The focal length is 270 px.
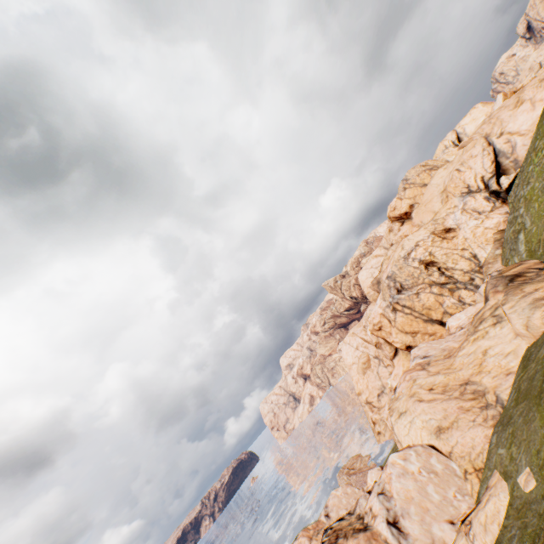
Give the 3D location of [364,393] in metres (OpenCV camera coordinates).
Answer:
(23.71, 31.36, 69.94)

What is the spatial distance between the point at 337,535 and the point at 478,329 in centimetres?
2017

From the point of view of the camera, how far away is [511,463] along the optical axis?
13.7 m

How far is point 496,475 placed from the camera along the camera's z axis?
1447 cm

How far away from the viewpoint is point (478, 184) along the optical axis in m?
40.8

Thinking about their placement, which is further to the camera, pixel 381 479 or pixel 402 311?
pixel 402 311

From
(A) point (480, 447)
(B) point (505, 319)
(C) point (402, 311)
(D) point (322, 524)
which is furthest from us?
(C) point (402, 311)

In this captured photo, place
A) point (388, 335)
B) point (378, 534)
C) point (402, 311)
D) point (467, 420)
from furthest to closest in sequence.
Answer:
point (388, 335)
point (402, 311)
point (467, 420)
point (378, 534)

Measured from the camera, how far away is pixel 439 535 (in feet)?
47.1

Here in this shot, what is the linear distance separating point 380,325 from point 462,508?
36.9m

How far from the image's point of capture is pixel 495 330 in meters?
23.1

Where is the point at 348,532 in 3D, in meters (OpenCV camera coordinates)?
(4.56, 15.61, 16.30)

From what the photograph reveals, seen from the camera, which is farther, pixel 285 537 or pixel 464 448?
pixel 285 537

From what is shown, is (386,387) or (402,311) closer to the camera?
(402,311)

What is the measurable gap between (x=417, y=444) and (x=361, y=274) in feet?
201

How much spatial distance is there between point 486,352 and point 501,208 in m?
27.2

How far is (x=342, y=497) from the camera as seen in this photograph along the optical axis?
130ft

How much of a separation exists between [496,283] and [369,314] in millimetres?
39493

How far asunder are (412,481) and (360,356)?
5579 centimetres

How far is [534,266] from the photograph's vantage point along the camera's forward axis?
24.4 m

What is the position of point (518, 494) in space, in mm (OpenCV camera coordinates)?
(11170, 10055, 12305)

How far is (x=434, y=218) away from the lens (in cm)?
4669

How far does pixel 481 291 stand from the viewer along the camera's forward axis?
102ft
